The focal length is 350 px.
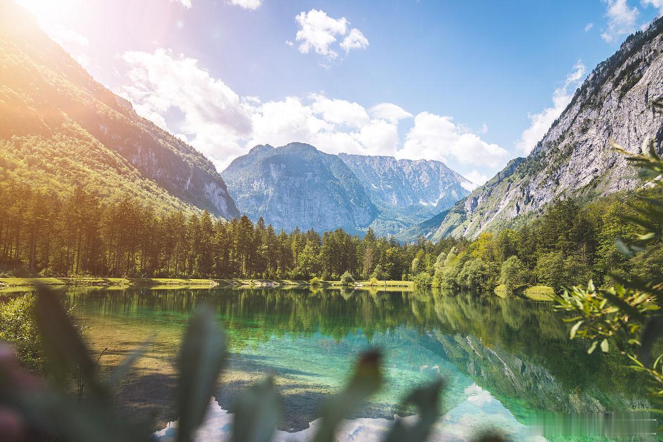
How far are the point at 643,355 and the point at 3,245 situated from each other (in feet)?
250

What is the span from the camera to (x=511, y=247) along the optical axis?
77.8 meters

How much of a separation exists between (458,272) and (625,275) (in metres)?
78.3

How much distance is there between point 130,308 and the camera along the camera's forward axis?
3092 cm

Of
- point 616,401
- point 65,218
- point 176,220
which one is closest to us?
point 616,401

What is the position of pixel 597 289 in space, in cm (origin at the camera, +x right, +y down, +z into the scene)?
(157, 40, 206)

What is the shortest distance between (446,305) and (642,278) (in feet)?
152

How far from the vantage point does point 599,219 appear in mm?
60812

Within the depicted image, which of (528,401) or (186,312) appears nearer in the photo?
(528,401)

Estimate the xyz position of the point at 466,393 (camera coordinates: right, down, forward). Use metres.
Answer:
(5.72, 7.28, 14.77)

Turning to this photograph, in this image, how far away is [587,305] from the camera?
188cm

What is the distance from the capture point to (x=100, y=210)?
6369 cm

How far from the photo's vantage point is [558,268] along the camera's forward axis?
5525 centimetres

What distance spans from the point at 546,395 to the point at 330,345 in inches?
454

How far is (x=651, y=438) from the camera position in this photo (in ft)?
33.7

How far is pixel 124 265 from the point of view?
70375 millimetres

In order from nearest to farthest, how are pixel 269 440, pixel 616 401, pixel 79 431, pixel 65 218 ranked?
pixel 79 431, pixel 269 440, pixel 616 401, pixel 65 218

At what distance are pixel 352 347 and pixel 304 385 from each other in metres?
7.39

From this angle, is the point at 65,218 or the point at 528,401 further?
the point at 65,218

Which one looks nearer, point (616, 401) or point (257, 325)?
point (616, 401)

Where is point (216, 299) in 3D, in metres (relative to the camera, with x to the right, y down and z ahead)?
(-0.15, 0.10, 0.45)

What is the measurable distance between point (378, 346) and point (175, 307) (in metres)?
36.4

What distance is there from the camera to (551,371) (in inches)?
693
